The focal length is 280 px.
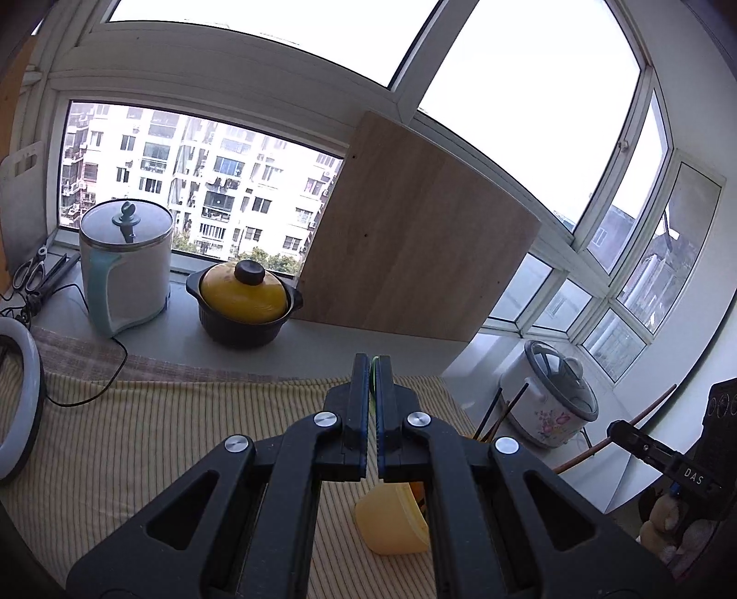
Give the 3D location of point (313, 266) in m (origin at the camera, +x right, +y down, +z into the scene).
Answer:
(-0.102, -0.045, 0.508)

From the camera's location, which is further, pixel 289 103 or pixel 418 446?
pixel 289 103

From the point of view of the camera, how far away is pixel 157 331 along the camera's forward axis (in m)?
0.36

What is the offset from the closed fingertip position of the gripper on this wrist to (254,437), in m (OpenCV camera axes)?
(-0.146, 0.152, 0.177)

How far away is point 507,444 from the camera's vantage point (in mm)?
62

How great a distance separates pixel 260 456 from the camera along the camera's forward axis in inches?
2.49

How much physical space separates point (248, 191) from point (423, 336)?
53.5 cm

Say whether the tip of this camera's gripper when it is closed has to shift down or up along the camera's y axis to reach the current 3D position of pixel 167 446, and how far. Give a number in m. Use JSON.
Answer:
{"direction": "down", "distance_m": 0.146}

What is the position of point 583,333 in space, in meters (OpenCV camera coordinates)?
(1.385, 0.271, 1.446)

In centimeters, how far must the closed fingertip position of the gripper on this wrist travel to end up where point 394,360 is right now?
47.9

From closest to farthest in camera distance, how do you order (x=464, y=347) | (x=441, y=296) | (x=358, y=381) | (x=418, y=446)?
(x=418, y=446)
(x=358, y=381)
(x=441, y=296)
(x=464, y=347)

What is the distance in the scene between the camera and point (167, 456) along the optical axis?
0.22 m

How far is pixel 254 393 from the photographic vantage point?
36.3cm

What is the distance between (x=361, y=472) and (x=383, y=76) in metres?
0.55

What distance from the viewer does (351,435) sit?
0.238 feet

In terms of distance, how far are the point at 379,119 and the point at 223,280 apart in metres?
0.35

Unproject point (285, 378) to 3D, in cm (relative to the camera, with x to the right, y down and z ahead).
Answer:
(-13.2, 13.6, 41.8)

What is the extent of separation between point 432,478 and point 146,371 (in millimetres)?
405

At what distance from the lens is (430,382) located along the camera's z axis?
1.819 ft

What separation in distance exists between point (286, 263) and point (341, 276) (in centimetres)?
15.0

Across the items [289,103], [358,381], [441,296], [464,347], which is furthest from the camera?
[464,347]

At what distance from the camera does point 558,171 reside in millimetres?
715

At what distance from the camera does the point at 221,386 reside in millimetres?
341

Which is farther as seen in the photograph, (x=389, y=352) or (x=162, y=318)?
(x=389, y=352)

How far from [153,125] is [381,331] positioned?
0.66 metres

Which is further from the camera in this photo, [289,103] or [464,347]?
[464,347]

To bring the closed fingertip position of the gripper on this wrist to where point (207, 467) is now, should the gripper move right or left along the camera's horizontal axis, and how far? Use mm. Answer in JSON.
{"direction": "left", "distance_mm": 40}
